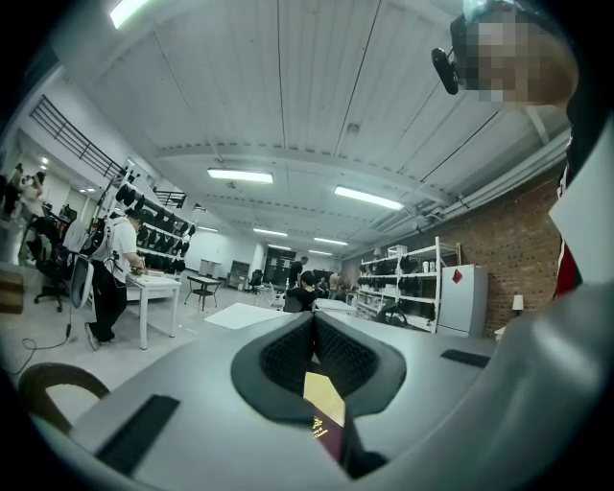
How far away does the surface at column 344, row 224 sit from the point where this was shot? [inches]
Roughly 154 inches.
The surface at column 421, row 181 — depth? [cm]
The camera is 197 centimeters from the surface at column 421, row 181.
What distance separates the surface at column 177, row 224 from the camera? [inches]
Depth: 97 inches.
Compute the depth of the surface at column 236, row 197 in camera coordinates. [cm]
Around 362 centimeters.
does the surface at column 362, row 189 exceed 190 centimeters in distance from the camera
yes
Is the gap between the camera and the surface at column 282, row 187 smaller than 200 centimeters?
no
